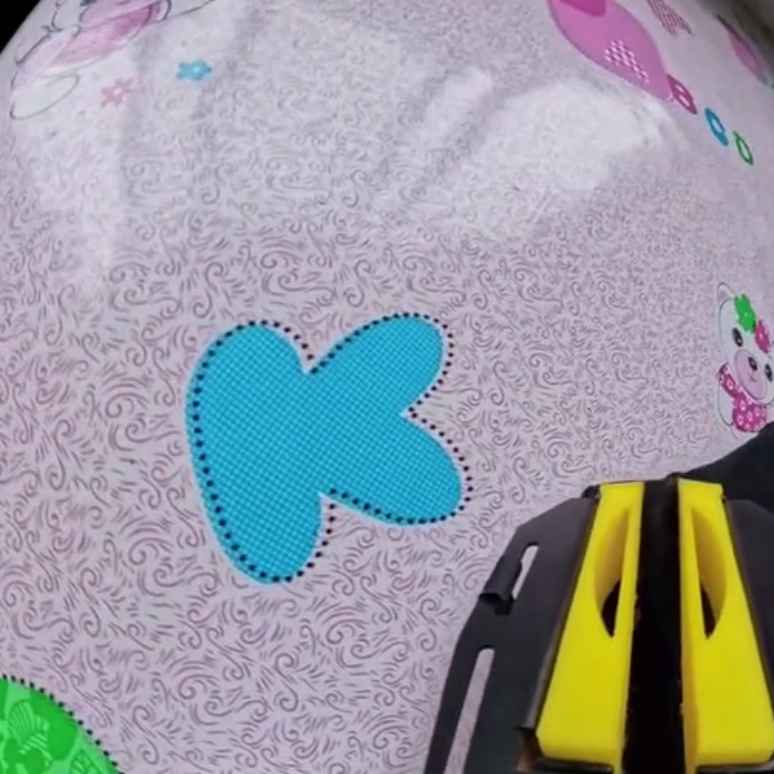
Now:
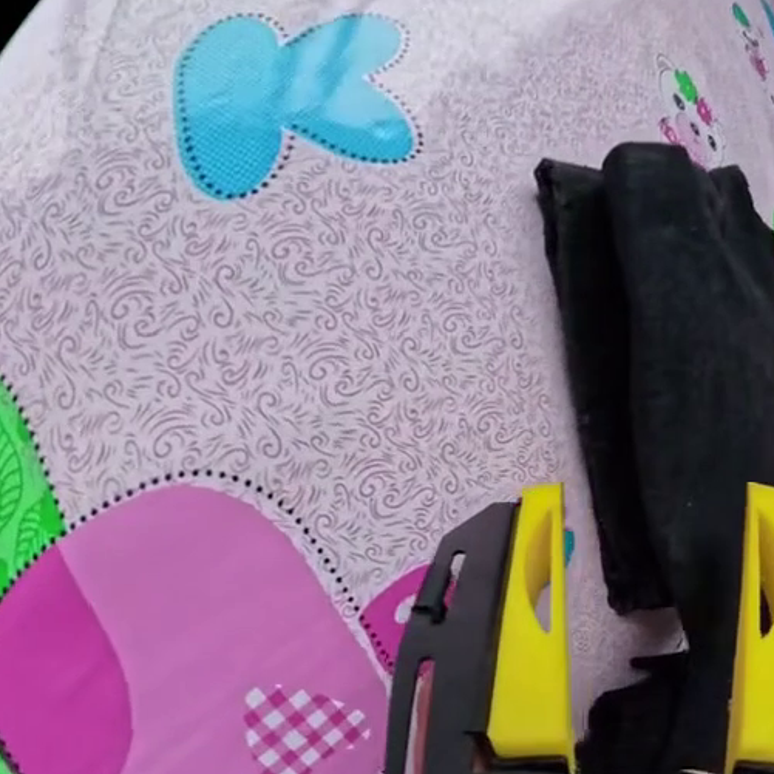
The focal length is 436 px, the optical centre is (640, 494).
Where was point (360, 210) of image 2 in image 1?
[411, 582]
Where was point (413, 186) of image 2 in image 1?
[463, 542]
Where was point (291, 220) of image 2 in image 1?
[341, 602]
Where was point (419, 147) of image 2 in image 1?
[468, 494]
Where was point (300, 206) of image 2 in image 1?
[349, 586]
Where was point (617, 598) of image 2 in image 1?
out of view
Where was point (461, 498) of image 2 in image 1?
out of view
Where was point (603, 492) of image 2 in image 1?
out of view
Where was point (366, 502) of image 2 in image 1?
out of view
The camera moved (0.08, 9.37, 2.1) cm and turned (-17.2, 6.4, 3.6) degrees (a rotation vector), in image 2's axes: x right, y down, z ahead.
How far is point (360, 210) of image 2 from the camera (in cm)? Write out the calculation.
In image 1: (411, 582)
Lens distortion: too large to triangulate
Depth by eye ≈ 11.5 cm
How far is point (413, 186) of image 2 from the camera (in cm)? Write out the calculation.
In image 1: (463, 542)
Lens distortion: too large to triangulate
Depth by eye ≈ 12.8 cm
